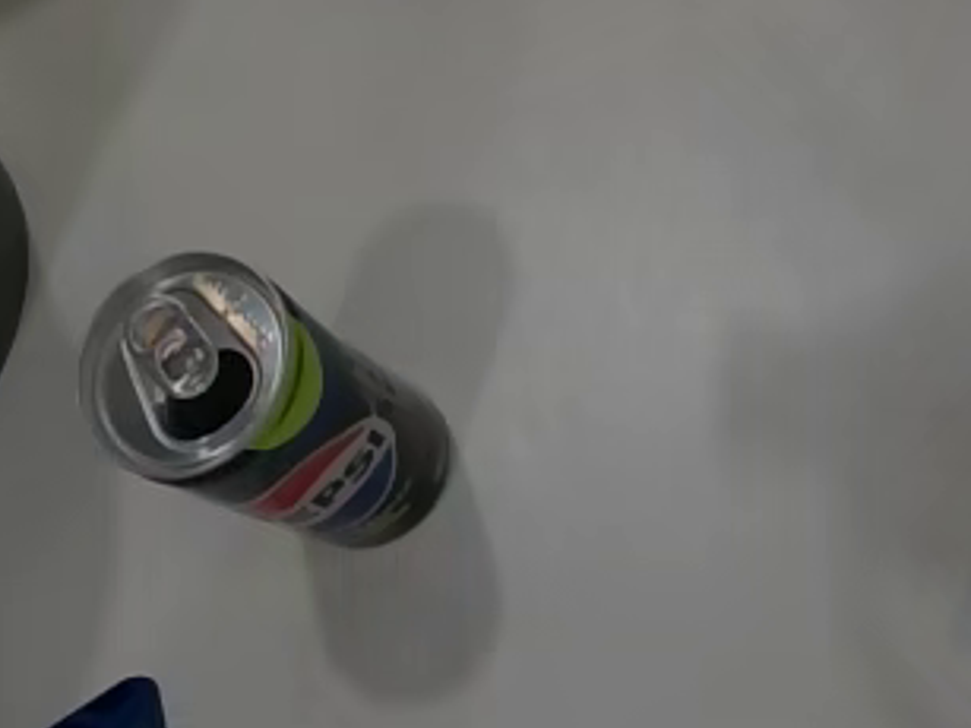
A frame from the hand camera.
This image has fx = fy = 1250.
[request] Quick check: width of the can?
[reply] Roughly 4.7 centimeters.
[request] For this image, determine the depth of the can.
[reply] I'd estimate 26.8 centimeters.
